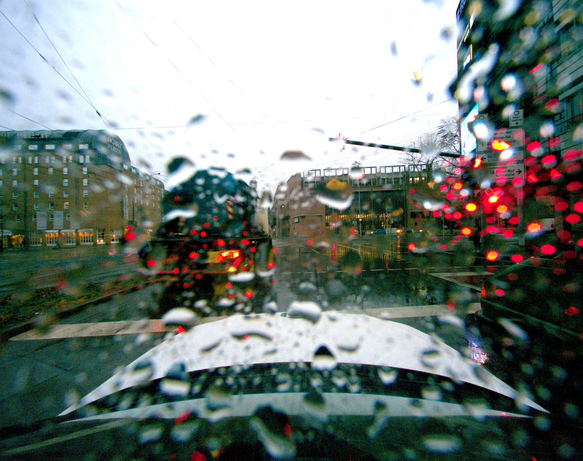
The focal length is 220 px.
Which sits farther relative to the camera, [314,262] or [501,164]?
[501,164]

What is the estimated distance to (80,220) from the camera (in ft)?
172

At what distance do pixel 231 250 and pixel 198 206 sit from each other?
1.82 meters

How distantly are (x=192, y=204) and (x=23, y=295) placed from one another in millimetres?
5381

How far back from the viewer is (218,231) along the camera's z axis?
6.29 metres

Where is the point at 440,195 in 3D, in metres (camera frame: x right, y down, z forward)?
(8.94, -2.04, 13.42)

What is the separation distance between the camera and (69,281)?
8.12 meters

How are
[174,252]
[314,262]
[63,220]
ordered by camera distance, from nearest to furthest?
[174,252] → [314,262] → [63,220]

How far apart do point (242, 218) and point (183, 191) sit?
1.75 meters

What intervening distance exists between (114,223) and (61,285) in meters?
61.3

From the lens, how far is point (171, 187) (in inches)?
237

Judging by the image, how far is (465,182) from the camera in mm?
12672

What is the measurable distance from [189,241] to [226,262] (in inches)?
42.7

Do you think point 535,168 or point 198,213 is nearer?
point 198,213

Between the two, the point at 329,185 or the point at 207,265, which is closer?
the point at 207,265

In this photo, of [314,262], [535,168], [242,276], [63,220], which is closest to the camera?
[242,276]

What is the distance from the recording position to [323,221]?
66406 millimetres

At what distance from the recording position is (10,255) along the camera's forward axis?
3625 millimetres

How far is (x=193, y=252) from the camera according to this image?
5.45 metres

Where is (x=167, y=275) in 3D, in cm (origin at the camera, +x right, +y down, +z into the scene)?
(-312, 112, 532)

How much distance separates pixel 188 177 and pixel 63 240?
231 feet

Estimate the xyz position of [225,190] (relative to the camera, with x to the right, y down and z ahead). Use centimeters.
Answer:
(-197, -107, 611)

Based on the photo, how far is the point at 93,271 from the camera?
10871mm
